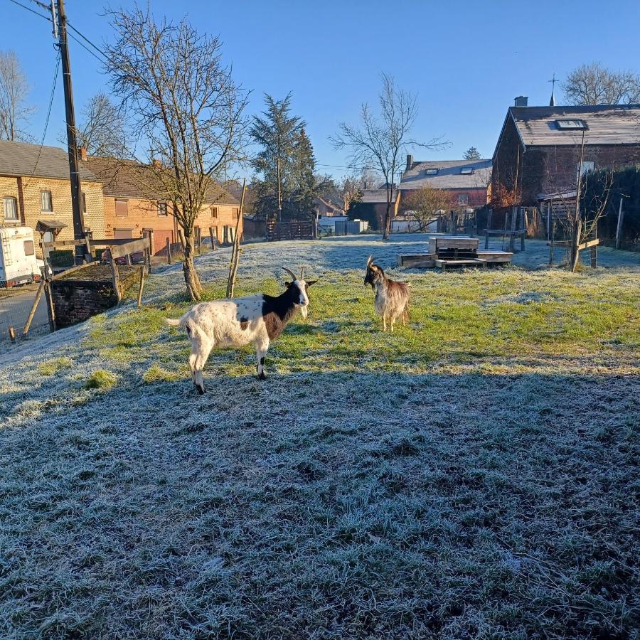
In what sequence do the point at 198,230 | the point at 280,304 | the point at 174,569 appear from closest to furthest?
the point at 174,569
the point at 280,304
the point at 198,230

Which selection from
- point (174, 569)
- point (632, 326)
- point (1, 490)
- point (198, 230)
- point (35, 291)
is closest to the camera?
point (174, 569)

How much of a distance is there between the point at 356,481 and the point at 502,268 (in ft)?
43.5

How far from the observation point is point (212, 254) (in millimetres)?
22875

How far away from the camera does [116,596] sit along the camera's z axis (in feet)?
10.4

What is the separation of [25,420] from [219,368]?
8.88 ft

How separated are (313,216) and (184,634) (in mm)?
47851

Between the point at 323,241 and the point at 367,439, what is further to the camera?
the point at 323,241

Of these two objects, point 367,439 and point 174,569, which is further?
point 367,439

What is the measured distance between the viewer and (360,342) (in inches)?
340

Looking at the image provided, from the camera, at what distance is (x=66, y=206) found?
3428cm

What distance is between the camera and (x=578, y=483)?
164 inches

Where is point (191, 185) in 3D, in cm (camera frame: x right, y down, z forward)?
(-340, -355, 1270)

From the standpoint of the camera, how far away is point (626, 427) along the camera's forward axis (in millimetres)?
5023

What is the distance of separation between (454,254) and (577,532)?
13.6m

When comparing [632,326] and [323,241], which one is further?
[323,241]

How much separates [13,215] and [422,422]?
110 feet

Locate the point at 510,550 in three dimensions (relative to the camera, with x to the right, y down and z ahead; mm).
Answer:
(1349, 1626, 3389)

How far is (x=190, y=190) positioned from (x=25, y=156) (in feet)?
89.1

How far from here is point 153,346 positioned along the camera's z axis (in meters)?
9.17

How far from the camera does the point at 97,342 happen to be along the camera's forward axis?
9.95m

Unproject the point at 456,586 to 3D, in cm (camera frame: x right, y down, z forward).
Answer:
(88, 172, 311)

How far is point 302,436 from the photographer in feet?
17.3
